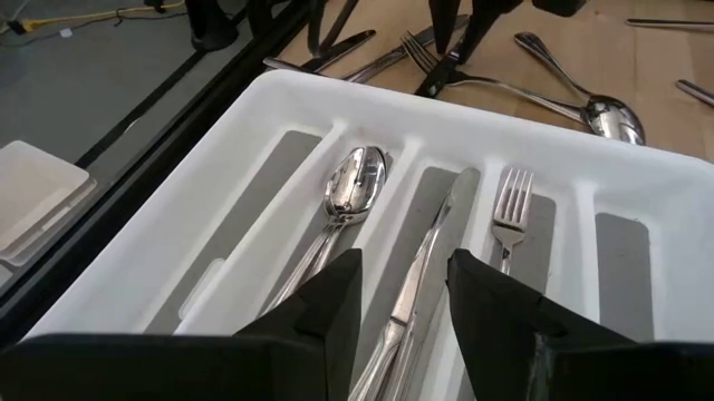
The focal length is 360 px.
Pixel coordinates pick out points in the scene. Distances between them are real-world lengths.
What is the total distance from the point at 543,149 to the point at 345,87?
14.4 cm

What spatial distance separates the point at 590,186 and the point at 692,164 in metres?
0.051

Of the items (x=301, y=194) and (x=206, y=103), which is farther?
(x=206, y=103)

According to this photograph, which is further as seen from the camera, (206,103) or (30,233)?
(30,233)

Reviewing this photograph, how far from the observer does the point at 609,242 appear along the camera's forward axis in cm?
23.0

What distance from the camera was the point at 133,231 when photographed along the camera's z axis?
0.201 m

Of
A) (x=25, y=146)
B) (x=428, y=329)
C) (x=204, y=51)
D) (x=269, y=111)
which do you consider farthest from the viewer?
(x=204, y=51)

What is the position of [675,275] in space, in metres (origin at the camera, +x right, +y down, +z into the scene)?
(0.183, 0.041, 0.207)

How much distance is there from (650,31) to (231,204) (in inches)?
17.69

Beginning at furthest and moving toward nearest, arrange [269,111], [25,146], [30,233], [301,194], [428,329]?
[25,146] → [30,233] → [269,111] → [301,194] → [428,329]

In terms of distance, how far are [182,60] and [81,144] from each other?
690mm

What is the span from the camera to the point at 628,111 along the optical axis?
11.35 inches

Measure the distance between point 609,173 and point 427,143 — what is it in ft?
0.389

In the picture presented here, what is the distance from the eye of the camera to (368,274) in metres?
0.216

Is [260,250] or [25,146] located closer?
[260,250]

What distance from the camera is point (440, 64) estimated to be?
35.0cm

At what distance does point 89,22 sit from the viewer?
7.590 ft

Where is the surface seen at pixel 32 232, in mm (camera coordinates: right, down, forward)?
(-901, 77, 984)

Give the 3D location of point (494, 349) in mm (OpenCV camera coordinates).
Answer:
(26, 28, 70)

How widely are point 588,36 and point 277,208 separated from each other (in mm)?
373

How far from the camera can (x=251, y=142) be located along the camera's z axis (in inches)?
10.86

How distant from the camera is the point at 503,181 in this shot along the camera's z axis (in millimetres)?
250

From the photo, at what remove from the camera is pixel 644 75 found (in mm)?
332
